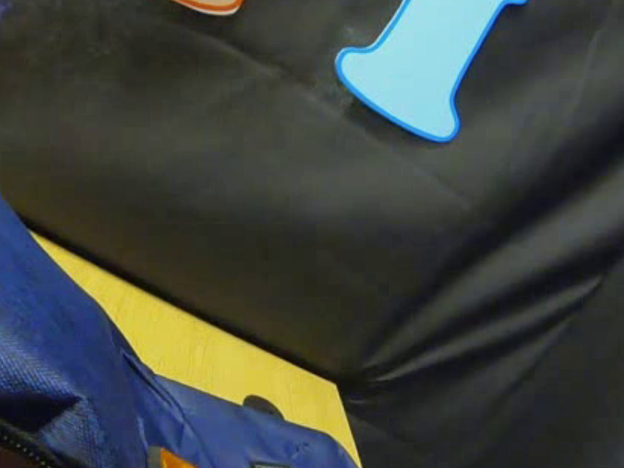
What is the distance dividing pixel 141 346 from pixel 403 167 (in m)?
0.36

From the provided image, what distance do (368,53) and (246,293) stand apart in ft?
1.11

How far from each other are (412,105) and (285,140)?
0.497 ft

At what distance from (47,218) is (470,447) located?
2.552 ft

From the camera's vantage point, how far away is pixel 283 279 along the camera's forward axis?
0.57 m

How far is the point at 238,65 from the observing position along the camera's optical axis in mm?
474

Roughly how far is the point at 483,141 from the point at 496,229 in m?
0.13

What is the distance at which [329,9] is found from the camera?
1.538ft

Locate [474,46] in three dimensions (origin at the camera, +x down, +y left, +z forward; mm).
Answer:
(-239, -206, 510)

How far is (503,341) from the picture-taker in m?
0.68

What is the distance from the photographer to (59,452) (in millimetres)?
84

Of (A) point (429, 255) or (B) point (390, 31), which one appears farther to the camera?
(A) point (429, 255)

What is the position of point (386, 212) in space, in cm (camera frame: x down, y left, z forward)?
(-2.7, -8.8, 55.8)

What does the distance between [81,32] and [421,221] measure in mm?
447

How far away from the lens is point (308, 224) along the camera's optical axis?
1.794 feet

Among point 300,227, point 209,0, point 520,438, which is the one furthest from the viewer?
point 520,438

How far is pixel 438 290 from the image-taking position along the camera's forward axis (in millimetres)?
613

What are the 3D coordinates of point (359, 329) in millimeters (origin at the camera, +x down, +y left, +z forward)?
(136, -66, 615)

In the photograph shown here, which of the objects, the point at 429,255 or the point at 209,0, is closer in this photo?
the point at 209,0

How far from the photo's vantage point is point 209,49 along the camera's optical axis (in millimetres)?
463

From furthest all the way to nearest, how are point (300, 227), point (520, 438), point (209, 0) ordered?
point (520, 438), point (300, 227), point (209, 0)

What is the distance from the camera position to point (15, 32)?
0.41 m

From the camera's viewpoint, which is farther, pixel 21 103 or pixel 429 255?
pixel 429 255
